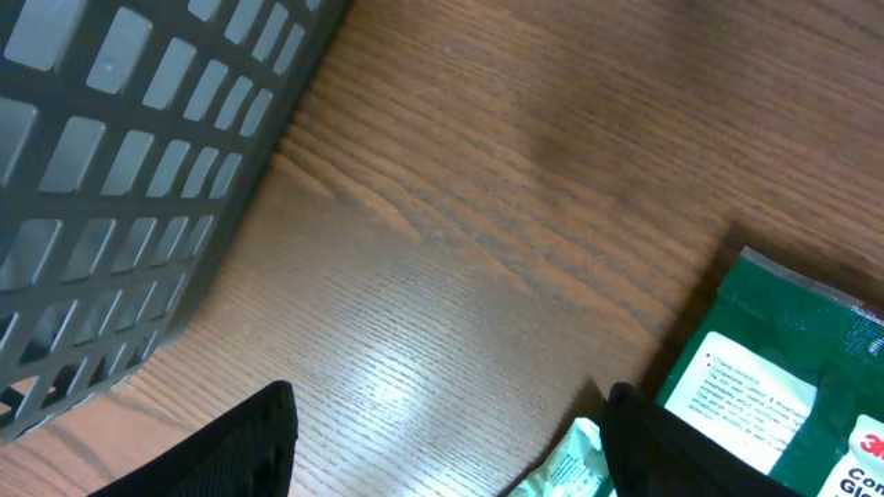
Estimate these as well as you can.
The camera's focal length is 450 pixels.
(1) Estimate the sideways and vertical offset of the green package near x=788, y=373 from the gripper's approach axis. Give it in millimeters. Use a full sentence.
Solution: To line the gripper up with the green package near x=788, y=373 in its own frame, it should move 161 mm to the right and 71 mm down.
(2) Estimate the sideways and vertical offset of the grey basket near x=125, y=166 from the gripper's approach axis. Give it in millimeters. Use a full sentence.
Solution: To line the gripper up with the grey basket near x=125, y=166 in its own frame, it should move 117 mm to the left and 28 mm up.
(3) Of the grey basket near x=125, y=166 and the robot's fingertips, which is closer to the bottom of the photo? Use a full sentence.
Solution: The robot's fingertips are nearer the bottom of the photo than the grey basket near x=125, y=166.
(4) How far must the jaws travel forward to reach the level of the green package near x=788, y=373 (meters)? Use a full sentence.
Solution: The axial distance from the jaws to the green package near x=788, y=373 is 0.090 m.
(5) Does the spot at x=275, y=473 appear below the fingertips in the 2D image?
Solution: Yes.
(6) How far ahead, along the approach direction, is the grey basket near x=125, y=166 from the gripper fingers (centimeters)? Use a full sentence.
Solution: Along where the gripper points, the separation between its tips and the grey basket near x=125, y=166 is 8.8 cm.
